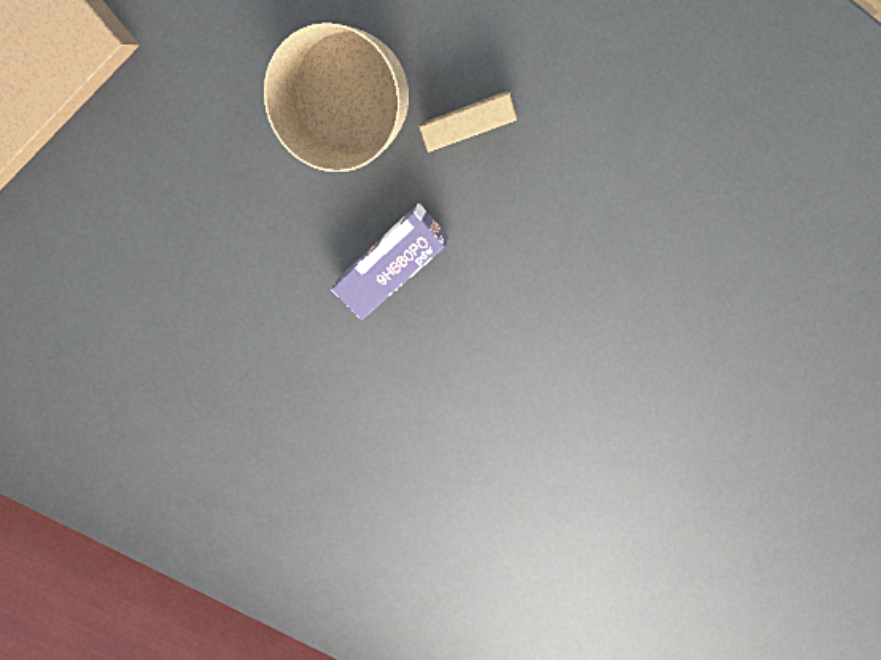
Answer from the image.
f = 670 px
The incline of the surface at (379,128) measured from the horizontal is 0°.
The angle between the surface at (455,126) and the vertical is 90°.
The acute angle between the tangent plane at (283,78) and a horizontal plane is 88°.
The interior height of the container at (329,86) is 5.1 centimetres.
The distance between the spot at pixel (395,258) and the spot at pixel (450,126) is 8.4 centimetres.
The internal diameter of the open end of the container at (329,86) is 7.0 centimetres.
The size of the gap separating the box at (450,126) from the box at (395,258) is 3.5 centimetres.
